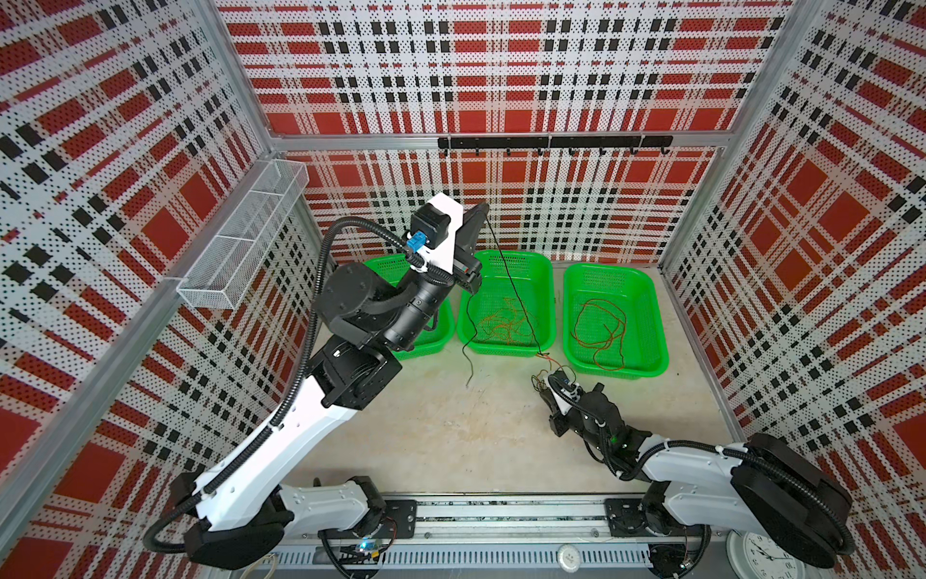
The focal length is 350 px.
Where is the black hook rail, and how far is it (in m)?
(478, 144), 0.897 m
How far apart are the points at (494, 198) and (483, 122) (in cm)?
23.8
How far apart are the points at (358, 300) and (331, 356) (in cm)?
11.4
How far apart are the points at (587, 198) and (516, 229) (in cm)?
24.4
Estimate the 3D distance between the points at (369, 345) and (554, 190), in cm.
85.6
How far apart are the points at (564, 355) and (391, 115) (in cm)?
74.4
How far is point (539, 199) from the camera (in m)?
1.095
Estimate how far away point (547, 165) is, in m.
0.995
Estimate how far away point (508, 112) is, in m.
0.871
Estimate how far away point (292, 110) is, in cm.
86.7
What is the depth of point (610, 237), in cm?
120.8
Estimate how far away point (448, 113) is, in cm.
87.5
